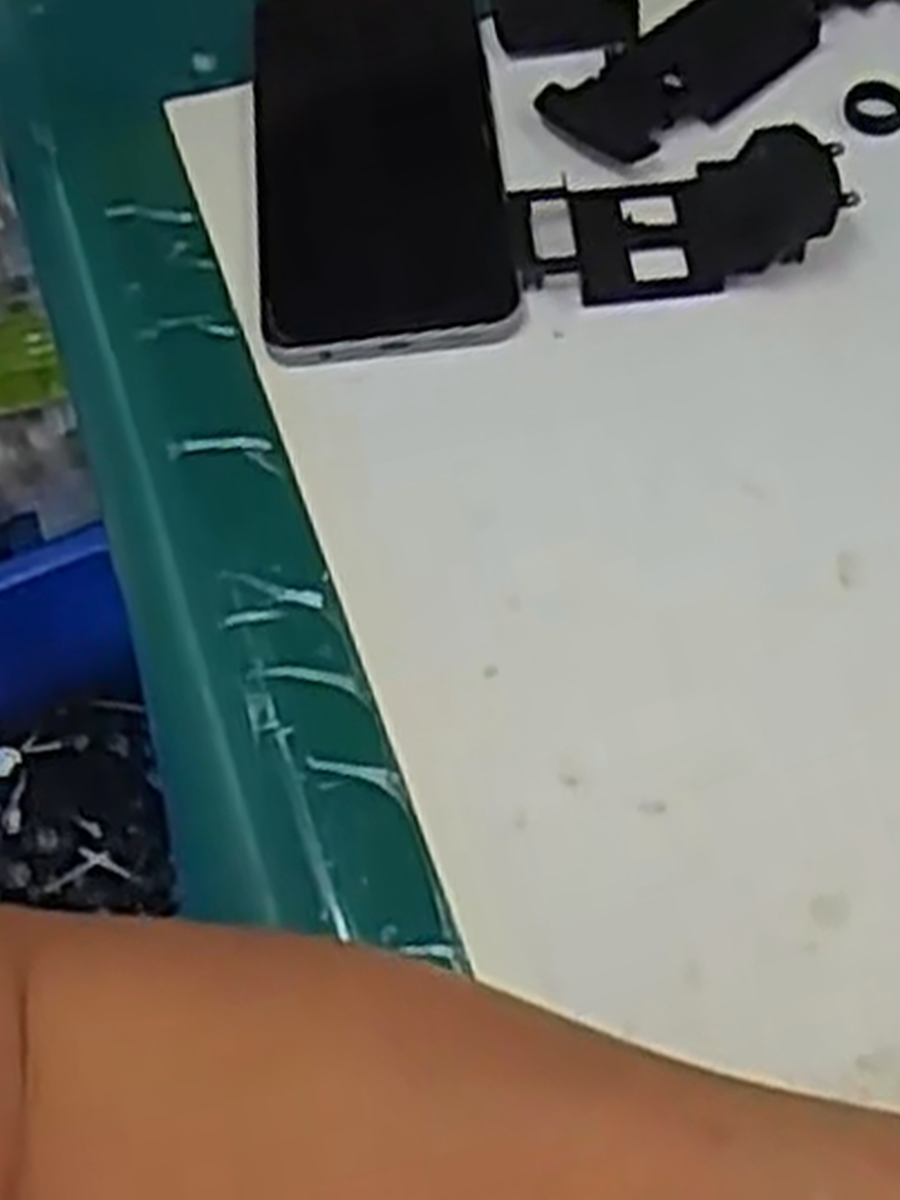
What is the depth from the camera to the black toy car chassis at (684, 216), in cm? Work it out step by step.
Edges: (520, 269), (843, 183)
Real size across the line of sight ≈ 9.9 cm
Size in pixels = √((843 − 520)² + (269 − 183)²) = 334 px
Focal length ≈ 1670 px
Distance = focal length × real size / size in pixels = 1670 × 9.9 / 334 = 49.5 cm
